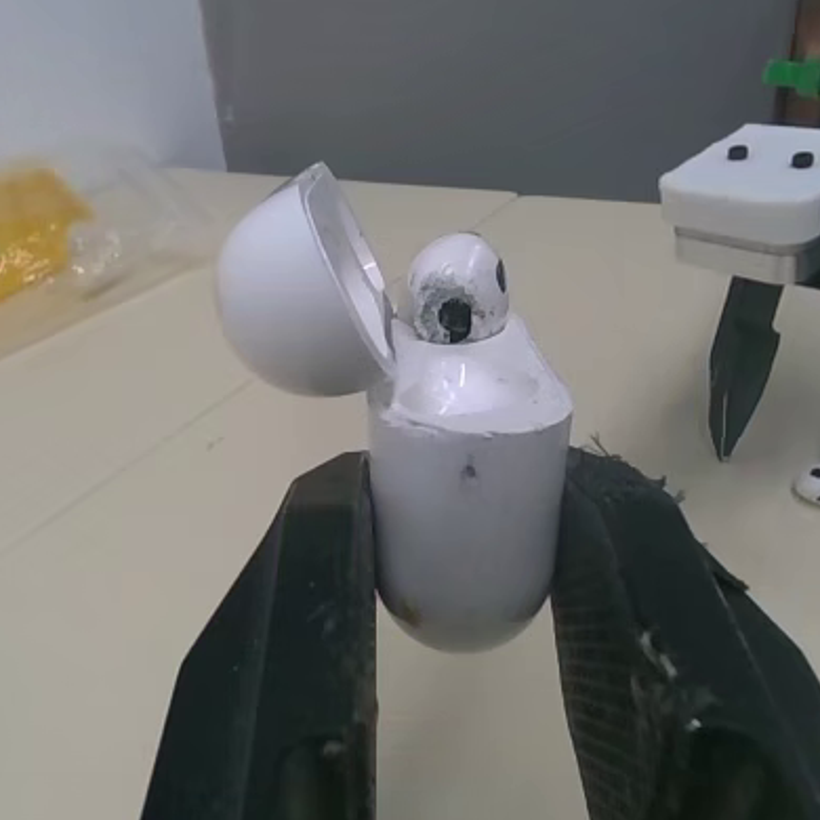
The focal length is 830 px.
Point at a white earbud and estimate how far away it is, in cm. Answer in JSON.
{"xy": [459, 278], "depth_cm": 7.8}
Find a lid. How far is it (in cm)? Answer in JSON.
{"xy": [303, 310], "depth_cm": 7.6}
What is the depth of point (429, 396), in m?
0.08
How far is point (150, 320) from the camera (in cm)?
48.9
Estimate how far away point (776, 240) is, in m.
0.20
